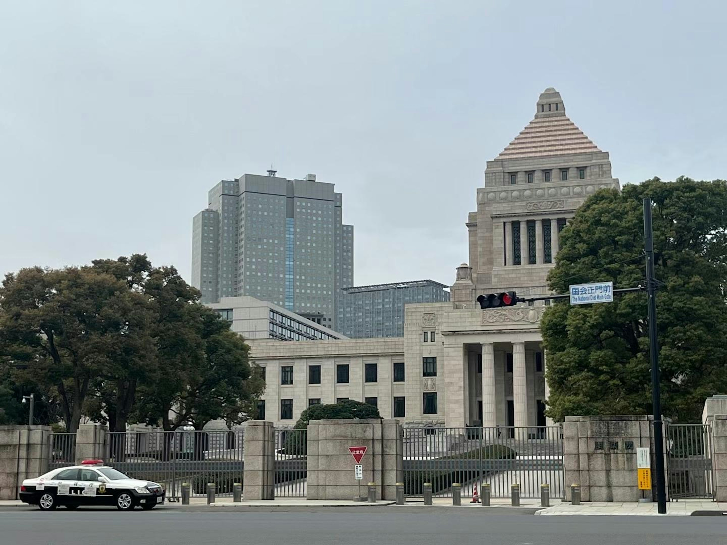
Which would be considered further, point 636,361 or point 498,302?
point 636,361

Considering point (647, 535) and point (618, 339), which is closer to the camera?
point (647, 535)

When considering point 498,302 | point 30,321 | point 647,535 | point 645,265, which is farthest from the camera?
point 30,321

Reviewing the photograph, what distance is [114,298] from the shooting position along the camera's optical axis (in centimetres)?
5919

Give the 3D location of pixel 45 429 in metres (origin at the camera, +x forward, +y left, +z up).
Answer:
(35.84, 11.66, -5.77)

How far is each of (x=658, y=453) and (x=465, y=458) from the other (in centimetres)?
824

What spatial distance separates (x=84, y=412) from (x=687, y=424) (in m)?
48.7

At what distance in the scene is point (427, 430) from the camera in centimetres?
7675

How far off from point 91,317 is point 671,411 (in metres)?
33.5

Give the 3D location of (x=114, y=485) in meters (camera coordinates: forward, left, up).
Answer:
(28.97, 7.38, -6.33)

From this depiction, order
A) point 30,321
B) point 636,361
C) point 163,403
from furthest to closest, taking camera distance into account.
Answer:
point 163,403 → point 30,321 → point 636,361

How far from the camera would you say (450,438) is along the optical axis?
48094 millimetres

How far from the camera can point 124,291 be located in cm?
6059

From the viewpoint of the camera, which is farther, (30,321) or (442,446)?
(30,321)

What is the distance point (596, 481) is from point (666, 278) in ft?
65.9

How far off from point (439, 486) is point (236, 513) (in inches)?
478

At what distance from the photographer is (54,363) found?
188ft

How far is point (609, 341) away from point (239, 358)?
32.1 m

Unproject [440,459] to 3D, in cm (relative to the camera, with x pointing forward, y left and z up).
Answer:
(3359, -265, -644)

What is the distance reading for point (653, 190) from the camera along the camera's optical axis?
51531mm

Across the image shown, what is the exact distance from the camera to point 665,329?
157ft

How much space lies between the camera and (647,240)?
28.2 metres

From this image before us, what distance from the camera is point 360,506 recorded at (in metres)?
30.8
